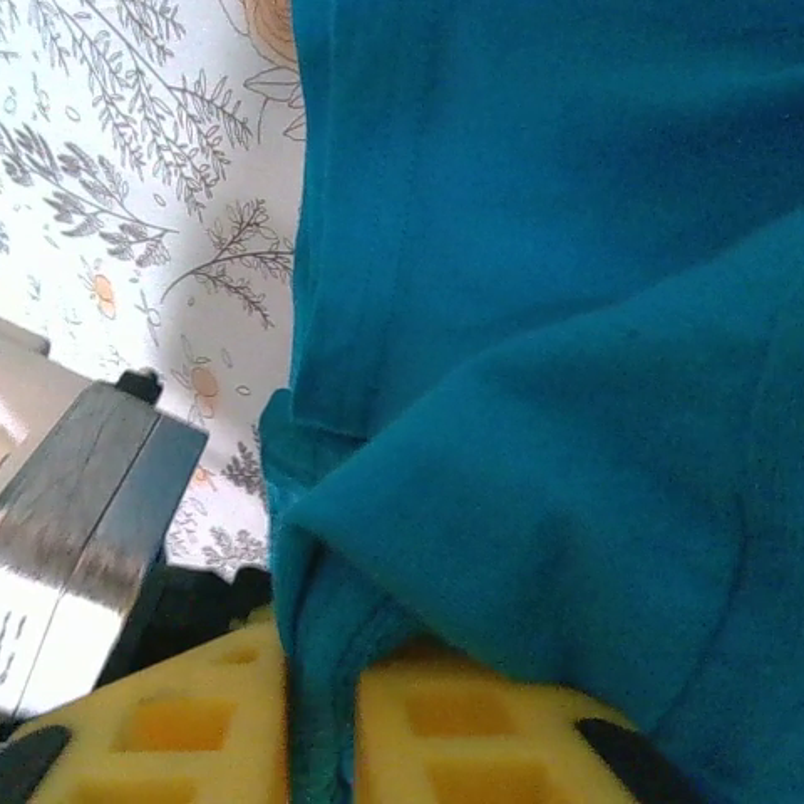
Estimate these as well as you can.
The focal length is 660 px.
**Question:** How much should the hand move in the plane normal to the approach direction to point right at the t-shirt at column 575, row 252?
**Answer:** 4.8 cm to the right / 4.6 cm up.

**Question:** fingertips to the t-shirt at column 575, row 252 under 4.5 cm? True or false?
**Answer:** False.

